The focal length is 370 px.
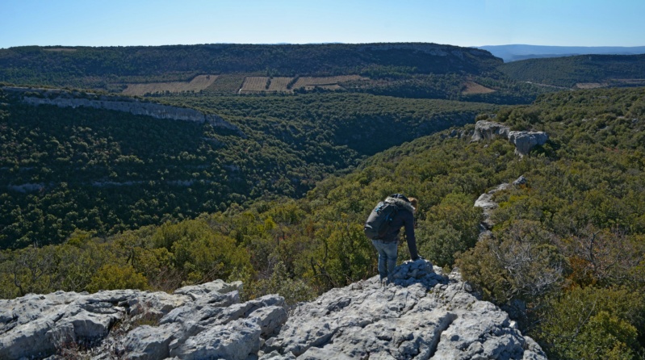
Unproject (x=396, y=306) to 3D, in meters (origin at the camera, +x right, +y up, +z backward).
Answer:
(1.41, -2.40, -6.95)

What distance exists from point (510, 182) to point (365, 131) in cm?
5497

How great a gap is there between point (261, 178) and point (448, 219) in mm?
40081

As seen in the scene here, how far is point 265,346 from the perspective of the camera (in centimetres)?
614

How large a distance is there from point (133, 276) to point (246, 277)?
325 centimetres

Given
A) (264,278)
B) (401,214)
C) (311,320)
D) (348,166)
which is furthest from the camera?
(348,166)

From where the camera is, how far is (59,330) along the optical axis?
620 cm

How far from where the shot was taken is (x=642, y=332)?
26.9ft

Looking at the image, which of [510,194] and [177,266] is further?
[510,194]

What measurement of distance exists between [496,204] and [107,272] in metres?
16.4

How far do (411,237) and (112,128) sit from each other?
50.1m

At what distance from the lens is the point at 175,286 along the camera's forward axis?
39.5 ft

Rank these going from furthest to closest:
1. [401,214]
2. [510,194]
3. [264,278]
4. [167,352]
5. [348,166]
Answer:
[348,166]
[510,194]
[264,278]
[401,214]
[167,352]

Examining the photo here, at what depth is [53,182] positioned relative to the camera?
37.2 metres

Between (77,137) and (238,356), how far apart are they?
47.5 m

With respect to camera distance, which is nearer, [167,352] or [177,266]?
[167,352]

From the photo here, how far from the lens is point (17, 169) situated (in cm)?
3650

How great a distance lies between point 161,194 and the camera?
41.1m

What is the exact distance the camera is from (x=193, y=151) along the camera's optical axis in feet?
166

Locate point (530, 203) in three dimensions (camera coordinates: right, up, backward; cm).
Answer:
(896, -102, -1573)

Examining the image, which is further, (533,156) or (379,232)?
(533,156)

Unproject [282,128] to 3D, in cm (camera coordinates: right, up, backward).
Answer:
(-760, 985, -7025)

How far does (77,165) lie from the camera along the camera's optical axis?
39938mm
